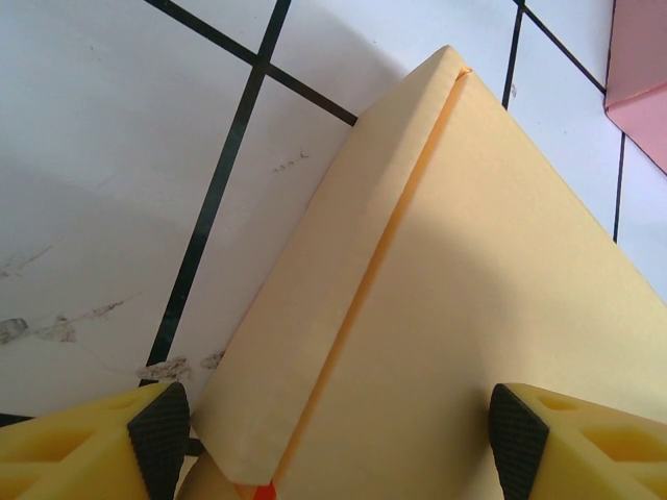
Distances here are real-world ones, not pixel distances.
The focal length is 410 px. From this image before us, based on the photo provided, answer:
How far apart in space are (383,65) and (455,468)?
121mm

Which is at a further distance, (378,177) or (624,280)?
(624,280)

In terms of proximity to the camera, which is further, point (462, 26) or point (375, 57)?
point (462, 26)

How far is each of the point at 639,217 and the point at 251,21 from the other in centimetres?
23.4

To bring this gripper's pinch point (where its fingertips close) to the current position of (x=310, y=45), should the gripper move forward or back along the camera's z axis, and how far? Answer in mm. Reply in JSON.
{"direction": "forward", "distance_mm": 30}

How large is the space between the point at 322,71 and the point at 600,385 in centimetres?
12.6

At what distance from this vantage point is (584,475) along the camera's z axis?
60mm

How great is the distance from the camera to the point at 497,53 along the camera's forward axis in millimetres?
173

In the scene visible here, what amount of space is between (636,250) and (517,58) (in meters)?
0.129

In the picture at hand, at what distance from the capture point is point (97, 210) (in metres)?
0.091

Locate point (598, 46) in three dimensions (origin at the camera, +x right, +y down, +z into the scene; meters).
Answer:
(0.146, -0.112, 0.223)

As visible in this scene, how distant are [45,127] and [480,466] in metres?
0.121

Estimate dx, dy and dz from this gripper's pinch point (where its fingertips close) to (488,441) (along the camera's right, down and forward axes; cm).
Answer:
(3.5, 1.0, 0.1)

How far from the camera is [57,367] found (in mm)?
84

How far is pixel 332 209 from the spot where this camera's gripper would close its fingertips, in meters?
0.045

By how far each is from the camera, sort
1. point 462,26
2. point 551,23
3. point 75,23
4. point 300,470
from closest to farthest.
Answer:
1. point 300,470
2. point 75,23
3. point 462,26
4. point 551,23

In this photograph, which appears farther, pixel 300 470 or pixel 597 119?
pixel 597 119

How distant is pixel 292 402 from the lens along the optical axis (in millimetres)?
71

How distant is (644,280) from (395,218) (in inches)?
4.29

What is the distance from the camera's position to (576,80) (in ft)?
0.680

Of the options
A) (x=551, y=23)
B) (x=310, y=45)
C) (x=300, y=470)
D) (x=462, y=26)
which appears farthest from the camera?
(x=551, y=23)

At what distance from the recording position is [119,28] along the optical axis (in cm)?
9.6

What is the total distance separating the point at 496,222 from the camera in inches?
3.90

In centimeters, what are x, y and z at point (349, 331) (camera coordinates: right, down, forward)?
(0.3, 1.5, 7.7)

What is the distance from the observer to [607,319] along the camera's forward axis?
12.4 cm

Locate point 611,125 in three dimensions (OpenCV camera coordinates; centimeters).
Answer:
(15.2, -6.9, 22.2)

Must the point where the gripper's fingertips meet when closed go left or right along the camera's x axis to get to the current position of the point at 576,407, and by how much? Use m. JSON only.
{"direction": "right", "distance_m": 0.045}
